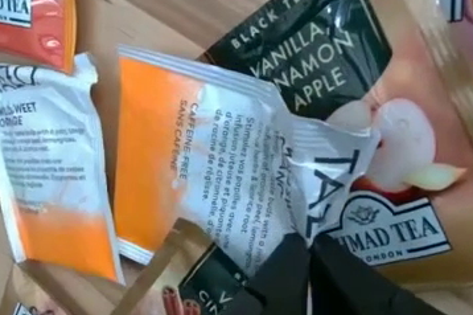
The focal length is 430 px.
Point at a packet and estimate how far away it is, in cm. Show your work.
Location: (41, 117)
Edges: (24, 66), (49, 261)
Size in pixels = √((49 - 24)² + (261 - 66)²) = 197 px
Actual size ≈ 6.4 cm
Depth = focal length · actual size / size in pixels = 430 · 6.4 / 197 = 14.0 cm
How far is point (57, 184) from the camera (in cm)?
13.7
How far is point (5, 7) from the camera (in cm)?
12.6
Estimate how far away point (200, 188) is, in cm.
11.7
